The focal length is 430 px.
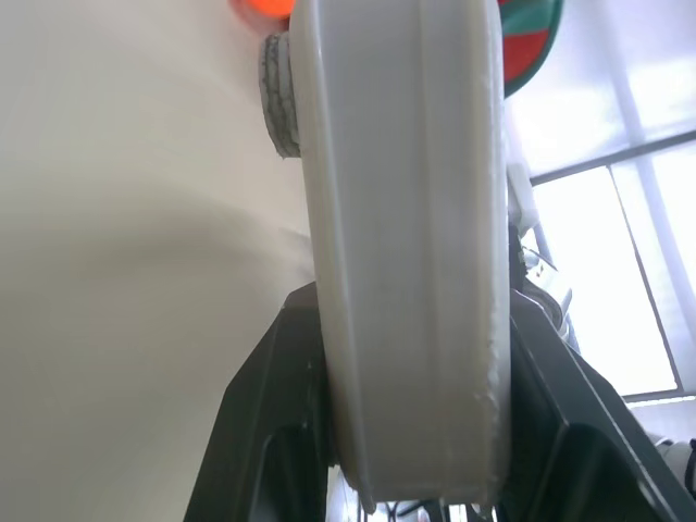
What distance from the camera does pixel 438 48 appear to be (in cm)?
5.7

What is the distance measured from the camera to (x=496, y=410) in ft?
0.20

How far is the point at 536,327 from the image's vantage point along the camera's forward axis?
67mm

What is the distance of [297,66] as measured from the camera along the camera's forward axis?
0.06 metres

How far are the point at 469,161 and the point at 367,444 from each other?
43 mm

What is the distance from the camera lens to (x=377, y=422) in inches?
2.43

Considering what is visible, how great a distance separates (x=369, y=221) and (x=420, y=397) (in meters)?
0.03

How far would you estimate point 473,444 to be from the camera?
61 mm

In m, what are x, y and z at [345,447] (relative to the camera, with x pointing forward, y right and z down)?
(0.063, 0.000, 0.027)

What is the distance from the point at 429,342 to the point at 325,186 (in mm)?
26

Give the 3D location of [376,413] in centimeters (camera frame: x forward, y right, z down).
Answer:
(6.2, 0.4, 2.2)

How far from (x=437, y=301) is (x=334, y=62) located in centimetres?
3.6

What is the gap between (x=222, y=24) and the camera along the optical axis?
0.794ft

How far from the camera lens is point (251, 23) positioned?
27.0 cm

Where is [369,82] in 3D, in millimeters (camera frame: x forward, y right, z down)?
(59, 3, -25)

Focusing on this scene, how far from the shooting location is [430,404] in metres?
0.06
